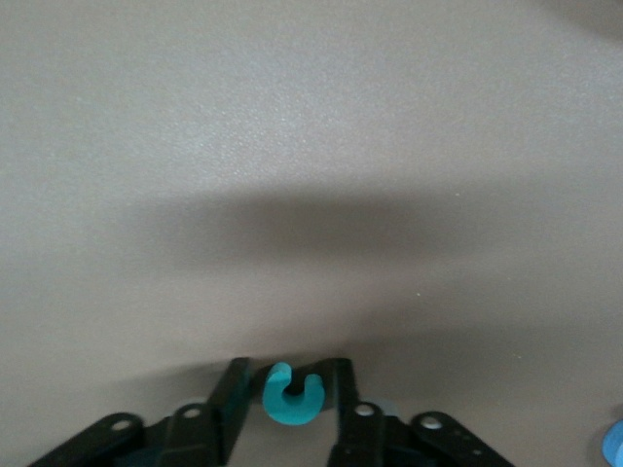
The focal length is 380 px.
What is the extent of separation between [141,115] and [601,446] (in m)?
0.236

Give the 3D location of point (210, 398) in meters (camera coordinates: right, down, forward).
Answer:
(-0.035, 0.055, 0.128)

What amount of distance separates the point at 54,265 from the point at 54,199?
0.026 m

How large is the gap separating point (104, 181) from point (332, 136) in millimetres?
89

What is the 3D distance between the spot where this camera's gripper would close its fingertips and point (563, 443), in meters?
0.123

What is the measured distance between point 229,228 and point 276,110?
0.048 m

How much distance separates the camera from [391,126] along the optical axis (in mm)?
143

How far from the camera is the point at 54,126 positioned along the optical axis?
0.459 feet

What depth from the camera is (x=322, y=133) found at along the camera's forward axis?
143 mm

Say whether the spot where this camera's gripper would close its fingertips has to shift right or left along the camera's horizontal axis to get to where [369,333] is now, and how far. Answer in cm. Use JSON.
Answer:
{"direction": "right", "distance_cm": 3.3}

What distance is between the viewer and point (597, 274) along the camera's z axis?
15.3 centimetres

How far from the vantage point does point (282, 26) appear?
0.136 meters

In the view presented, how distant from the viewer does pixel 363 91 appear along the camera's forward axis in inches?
5.53

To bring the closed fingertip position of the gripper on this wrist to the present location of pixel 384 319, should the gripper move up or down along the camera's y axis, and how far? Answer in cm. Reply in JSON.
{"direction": "up", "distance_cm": 2.9}

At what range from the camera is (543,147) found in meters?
0.145

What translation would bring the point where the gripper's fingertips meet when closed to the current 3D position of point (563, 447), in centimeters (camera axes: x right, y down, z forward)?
(12.0, 3.0, 0.0)

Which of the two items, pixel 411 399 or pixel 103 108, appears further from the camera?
pixel 411 399

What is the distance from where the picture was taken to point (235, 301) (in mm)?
152

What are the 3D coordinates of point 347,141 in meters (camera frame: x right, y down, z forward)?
(0.012, -0.036, 0.143)

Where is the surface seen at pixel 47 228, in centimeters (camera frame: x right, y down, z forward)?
(-10.4, -0.4, 14.6)

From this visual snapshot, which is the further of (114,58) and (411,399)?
(411,399)

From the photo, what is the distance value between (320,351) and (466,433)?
2.58 inches

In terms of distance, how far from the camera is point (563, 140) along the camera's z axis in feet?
0.475

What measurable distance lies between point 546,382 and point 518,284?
0.046 meters
